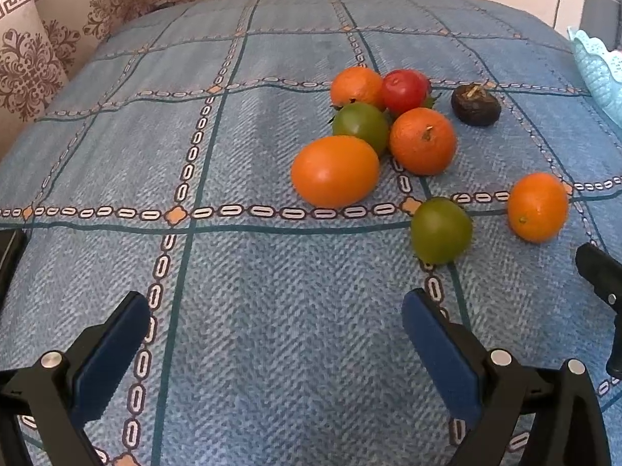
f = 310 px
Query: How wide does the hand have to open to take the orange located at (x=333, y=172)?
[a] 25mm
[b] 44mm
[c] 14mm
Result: b
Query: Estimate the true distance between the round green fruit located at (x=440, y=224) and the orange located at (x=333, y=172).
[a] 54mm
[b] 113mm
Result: a
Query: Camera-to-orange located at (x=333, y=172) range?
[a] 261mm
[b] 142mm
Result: b
